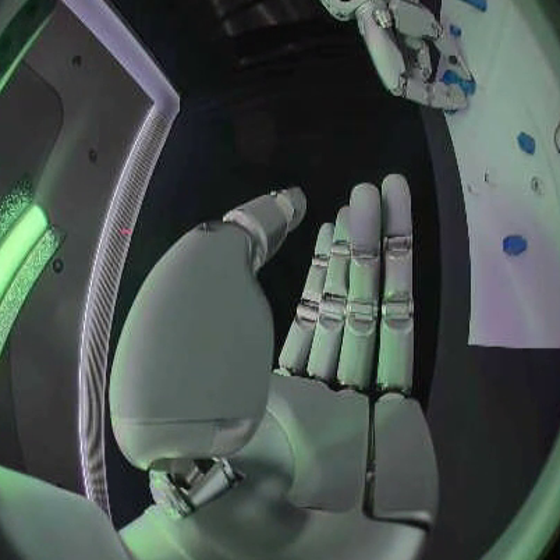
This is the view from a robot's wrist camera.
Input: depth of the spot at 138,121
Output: 93.0 cm
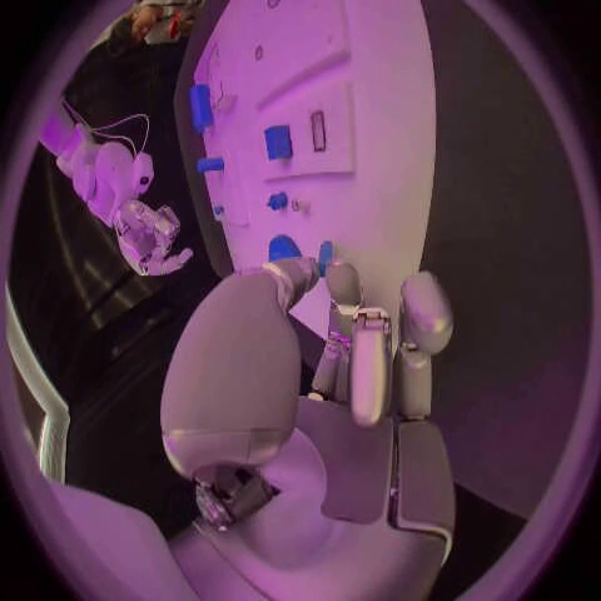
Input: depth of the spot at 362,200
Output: 11.2 cm
